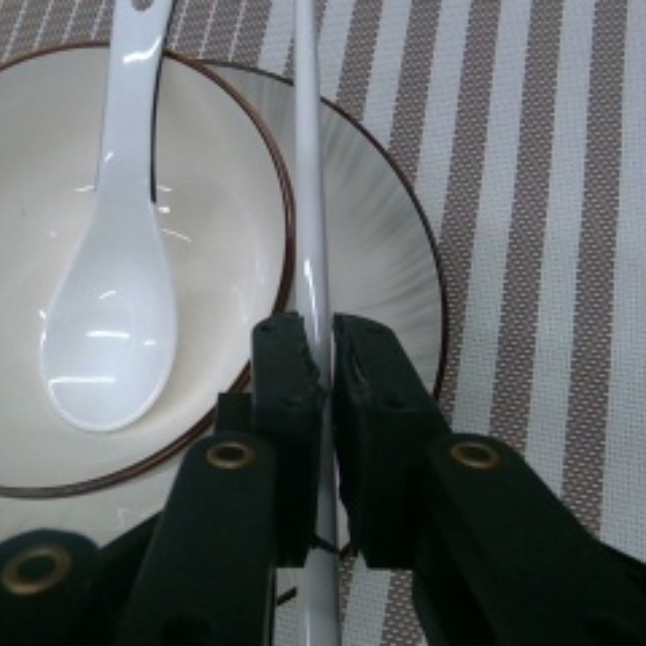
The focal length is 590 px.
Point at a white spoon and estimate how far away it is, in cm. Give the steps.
Pixel: (109, 318)
Edge pixels: (109, 68), (109, 429)
Size in the image = 429 - 68 = 361 px
Physical size ≈ 9.9 cm
Distance = focal length * physical size / size in the image = 590 * 9.9 / 361 = 16.2 cm
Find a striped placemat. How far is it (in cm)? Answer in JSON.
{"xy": [507, 90], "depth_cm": 21.3}
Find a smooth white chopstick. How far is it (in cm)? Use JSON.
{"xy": [318, 620], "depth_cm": 8.6}
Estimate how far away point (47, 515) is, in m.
0.183
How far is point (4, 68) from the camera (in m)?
0.157
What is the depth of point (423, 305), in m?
0.168
